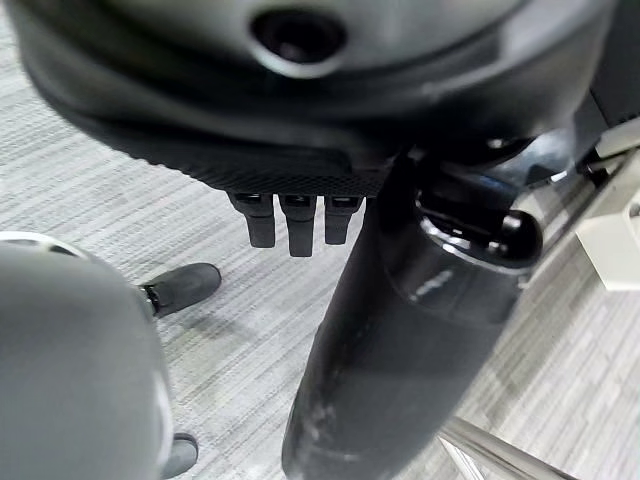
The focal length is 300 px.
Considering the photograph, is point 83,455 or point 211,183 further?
point 83,455

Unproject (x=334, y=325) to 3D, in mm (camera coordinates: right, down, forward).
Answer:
(0, 18, 72)

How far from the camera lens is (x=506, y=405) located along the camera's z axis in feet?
2.497

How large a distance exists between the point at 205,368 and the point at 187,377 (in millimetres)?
30

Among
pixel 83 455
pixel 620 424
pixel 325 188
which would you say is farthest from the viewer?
pixel 620 424

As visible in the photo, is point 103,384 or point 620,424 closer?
point 103,384

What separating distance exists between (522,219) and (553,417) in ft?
3.461

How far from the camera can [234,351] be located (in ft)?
1.823

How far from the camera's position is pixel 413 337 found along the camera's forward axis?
0.060 meters

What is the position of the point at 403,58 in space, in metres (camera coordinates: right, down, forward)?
(0.010, -0.027, 0.043)

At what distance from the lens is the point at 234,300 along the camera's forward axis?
56.6 centimetres

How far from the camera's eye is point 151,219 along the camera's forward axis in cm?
53.2

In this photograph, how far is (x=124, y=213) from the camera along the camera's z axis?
519 millimetres

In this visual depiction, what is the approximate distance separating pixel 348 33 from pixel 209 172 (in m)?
0.045

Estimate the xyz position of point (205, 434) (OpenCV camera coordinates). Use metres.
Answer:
(-0.218, 0.314, 0.525)

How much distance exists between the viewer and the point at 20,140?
1.578 ft

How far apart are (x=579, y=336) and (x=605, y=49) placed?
76.8 centimetres

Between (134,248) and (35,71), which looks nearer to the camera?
(35,71)

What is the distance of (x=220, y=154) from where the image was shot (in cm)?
6.1

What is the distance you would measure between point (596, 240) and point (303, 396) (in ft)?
3.792

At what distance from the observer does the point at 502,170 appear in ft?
0.181

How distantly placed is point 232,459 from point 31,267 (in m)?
0.527

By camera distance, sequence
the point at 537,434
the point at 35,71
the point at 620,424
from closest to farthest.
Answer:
the point at 35,71 < the point at 537,434 < the point at 620,424
